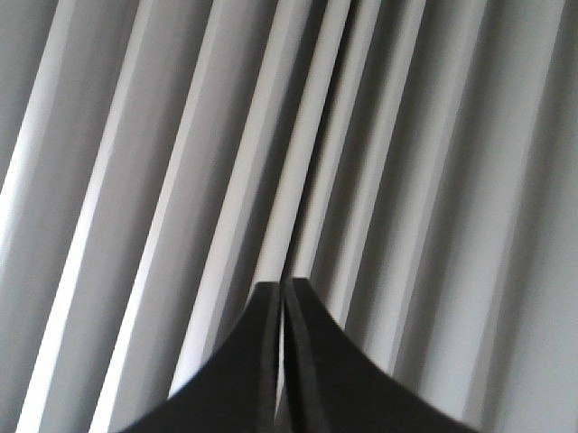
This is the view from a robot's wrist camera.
The camera depth at pixel [42, 360] is 0.725 m.
The distance from the camera to pixel [262, 48] comes out to 0.801 m.
Of pixel [307, 34] and pixel [434, 414], the shallower in depth is pixel [434, 414].
Pixel [42, 360] lies at a distance from pixel [387, 152] of about 0.665 m.
The z-distance from the camera to pixel [537, 174] is 0.739 m.
The estimated depth of pixel [387, 152] from the camera is 0.759 m.
From the viewpoint of this photo, pixel [237, 146] is 0.810 m away.
